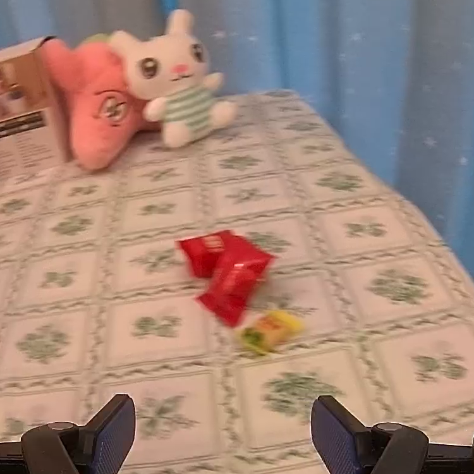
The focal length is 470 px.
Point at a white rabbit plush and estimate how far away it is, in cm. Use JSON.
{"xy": [166, 69], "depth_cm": 57.0}
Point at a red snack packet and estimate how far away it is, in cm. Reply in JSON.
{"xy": [243, 263], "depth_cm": 36.4}
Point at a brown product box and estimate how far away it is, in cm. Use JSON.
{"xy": [15, 112], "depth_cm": 59.8}
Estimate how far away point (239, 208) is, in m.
0.491
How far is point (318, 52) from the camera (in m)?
0.783
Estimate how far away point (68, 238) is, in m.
0.491
